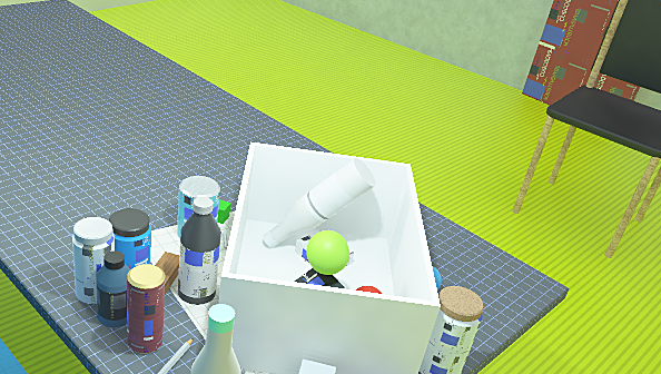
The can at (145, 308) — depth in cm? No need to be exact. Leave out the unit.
92
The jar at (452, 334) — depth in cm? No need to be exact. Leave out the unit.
97
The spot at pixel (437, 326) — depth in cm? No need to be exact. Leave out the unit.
98
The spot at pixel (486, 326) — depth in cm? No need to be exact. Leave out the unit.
116
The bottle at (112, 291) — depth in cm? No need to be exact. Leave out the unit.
97
